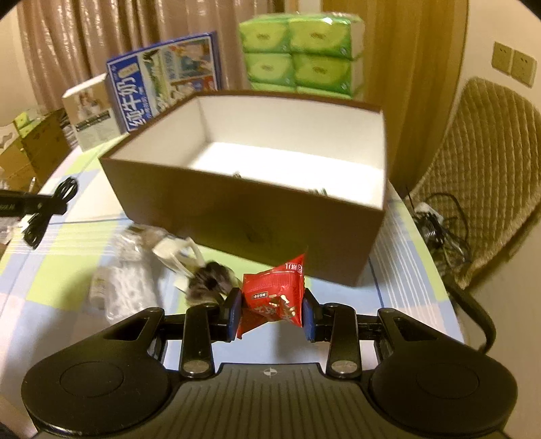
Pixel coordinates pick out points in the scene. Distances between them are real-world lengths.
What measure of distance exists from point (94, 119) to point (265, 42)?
1.598ft

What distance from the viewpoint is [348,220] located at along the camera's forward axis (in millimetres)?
196

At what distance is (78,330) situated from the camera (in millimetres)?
231

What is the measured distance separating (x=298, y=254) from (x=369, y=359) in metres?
0.125

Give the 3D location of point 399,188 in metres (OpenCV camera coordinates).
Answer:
(0.517, -0.182, 0.907)

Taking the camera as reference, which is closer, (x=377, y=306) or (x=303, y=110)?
(x=377, y=306)

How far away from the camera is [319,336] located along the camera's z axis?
0.315 ft

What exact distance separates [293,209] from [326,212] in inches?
1.10

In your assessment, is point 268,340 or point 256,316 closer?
point 256,316

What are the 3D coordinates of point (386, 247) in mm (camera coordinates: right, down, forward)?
(148, 18, 299)

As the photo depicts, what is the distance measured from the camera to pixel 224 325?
0.302 ft

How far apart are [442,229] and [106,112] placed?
3.190 ft

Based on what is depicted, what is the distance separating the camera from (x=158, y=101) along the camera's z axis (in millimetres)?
533

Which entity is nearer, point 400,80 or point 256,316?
point 256,316

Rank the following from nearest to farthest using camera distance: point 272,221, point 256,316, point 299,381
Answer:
1. point 299,381
2. point 256,316
3. point 272,221

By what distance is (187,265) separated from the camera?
0.239 meters

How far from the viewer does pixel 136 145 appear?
0.324 m

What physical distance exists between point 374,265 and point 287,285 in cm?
18.6

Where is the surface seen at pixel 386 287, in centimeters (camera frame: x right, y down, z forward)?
(13.2, 6.0, 26.1)

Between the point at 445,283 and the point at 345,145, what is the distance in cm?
27.0

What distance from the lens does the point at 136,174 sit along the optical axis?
0.256 m

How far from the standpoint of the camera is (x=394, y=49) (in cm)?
52.4

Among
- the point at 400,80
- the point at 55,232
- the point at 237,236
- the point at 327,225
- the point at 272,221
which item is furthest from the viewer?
the point at 400,80
